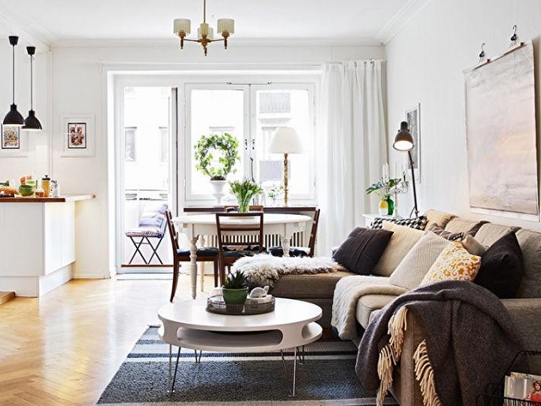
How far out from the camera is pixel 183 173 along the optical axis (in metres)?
7.29

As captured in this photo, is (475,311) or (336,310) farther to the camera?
(336,310)

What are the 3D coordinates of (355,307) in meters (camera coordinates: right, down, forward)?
(0.49, 0.60, 3.56)

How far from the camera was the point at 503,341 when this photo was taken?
8.15ft

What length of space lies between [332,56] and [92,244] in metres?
3.42

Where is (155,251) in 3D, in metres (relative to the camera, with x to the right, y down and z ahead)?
(-1.46, 0.61, 7.87)

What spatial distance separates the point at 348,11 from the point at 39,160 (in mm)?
3739

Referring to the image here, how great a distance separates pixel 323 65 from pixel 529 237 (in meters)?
4.26

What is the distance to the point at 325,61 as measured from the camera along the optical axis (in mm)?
6980

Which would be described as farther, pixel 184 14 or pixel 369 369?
pixel 184 14

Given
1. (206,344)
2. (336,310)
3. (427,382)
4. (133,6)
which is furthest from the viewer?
(133,6)

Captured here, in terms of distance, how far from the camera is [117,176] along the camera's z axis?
7.23 meters

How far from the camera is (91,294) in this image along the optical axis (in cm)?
602

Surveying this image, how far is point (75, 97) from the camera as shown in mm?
6940

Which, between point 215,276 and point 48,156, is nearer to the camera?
point 215,276

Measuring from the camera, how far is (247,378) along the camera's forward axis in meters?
3.39

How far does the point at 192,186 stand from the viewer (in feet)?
24.0

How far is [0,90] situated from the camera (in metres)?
6.93

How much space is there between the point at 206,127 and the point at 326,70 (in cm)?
156

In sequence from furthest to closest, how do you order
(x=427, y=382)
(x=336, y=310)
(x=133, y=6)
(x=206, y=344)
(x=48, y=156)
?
1. (x=48, y=156)
2. (x=133, y=6)
3. (x=336, y=310)
4. (x=206, y=344)
5. (x=427, y=382)

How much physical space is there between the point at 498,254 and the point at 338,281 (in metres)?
1.41

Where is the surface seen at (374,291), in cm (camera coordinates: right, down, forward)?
(59, 50, 350)

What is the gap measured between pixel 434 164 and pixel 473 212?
3.05 feet
